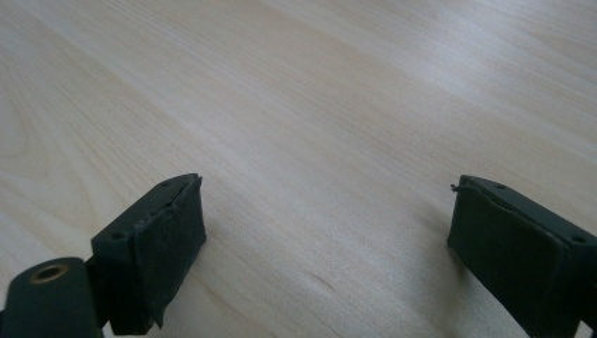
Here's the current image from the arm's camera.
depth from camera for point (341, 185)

roughly 113 millimetres

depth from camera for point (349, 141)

roughly 122 millimetres

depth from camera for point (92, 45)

roughly 147 millimetres

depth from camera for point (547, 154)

roughly 119 millimetres

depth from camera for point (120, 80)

roughly 137 millimetres

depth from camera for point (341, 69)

roughly 140 millimetres

